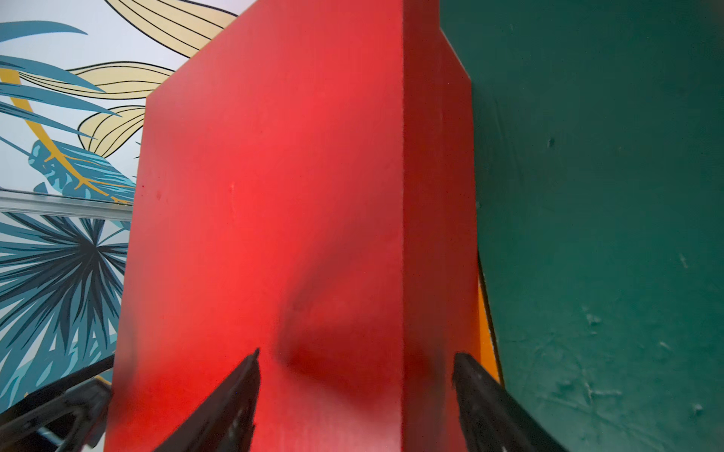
Question: I need the actual distance from the surface at (543, 209) to the surface at (119, 253), not the on-screen one. In mm, please. Format: JSON
Answer: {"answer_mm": 844}

Question: Determine the distance from the surface at (332, 190) to the surface at (317, 222). In mm, please. Format: JSON
Answer: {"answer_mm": 12}

Question: As seen in the photo, which lies farther from the camera: the surface at (299, 222) or the surface at (216, 371)? Format: JSON
Answer: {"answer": "surface at (216, 371)"}

Question: Depth to the surface at (119, 253), please. In mm, please. Format: JSON
Answer: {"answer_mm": 625}

Question: Camera distance of the surface at (317, 222)? In mm, please. Format: JSON
Answer: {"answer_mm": 97}

Question: Depth-wise, which is further back, the surface at (332, 190) or the surface at (128, 318)? Format: JSON
Answer: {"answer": "surface at (128, 318)"}

